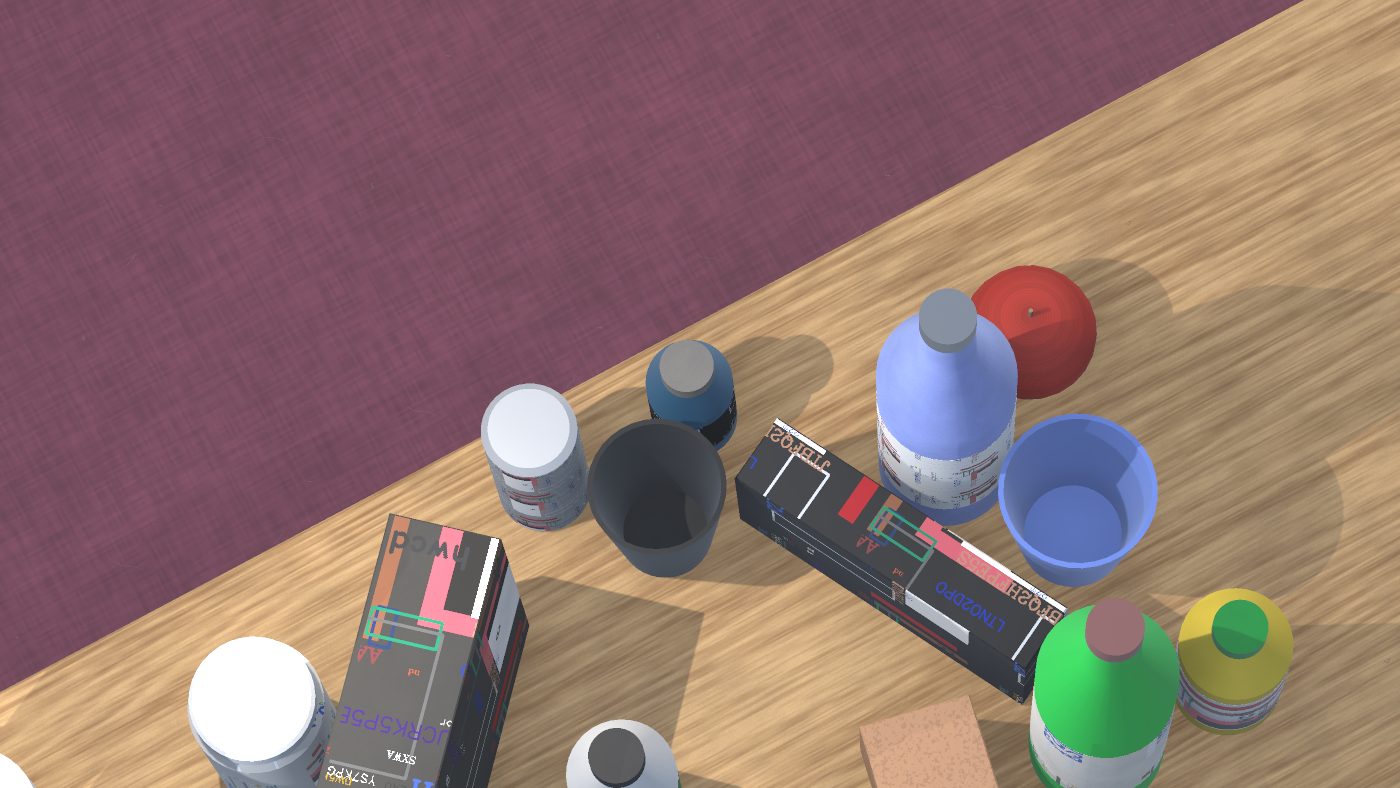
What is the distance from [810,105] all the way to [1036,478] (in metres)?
0.872

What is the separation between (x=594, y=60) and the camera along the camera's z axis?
12.522 ft

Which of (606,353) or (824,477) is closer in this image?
(824,477)

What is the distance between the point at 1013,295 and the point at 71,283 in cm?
103.2

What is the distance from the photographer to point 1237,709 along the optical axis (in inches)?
114.14

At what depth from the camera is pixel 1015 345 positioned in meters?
2.963

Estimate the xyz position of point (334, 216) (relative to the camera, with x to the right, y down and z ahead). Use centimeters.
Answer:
(-26.2, -12.7, 379.4)

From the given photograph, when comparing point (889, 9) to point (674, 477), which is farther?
point (889, 9)

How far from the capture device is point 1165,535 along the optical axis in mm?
3000

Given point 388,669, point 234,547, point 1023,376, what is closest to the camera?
point 388,669

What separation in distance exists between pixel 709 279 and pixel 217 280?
0.352 metres

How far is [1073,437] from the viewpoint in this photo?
115.70 inches

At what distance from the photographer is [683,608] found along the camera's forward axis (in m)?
3.000

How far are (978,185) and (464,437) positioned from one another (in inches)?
30.64

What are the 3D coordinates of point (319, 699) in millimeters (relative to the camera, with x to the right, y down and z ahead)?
(-206, 165, 2866)

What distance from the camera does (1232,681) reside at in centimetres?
286.5

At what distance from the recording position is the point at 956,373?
2.776m
